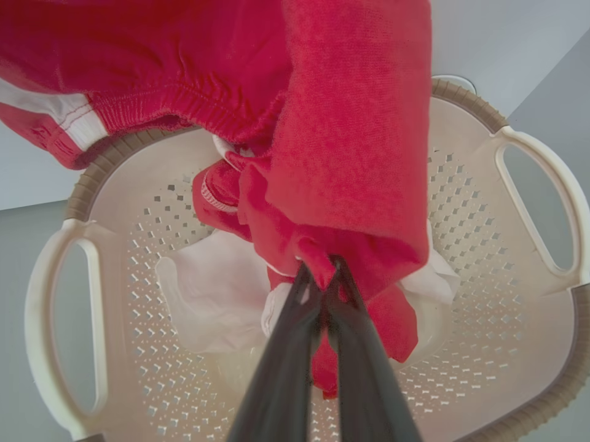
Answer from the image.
Range to the surface at 77,285 (inches)? Don't use digits. Answer: Thirteen inches
Depth of the surface at 451,284 from the viewer (inches)? Don't use digits. Answer: Nine inches
Find the depth of the surface at 73,341. In inches, please. Don't use digits. Answer: Thirteen inches
Is the surface at 449,240 further back in the scene than the surface at 5,377? Reply YES or NO. Answer: NO
What is the distance between the camera and the surface at 492,268 (inches)? Don't use digits. Answer: Eight inches
Need depth of the surface at 186,374 from the camera. In inches, please. Don't use digits. Answer: Ten inches
How far is the surface at 449,240 located from the surface at 186,374 (inches)? Don't use digits. Answer: Ten inches
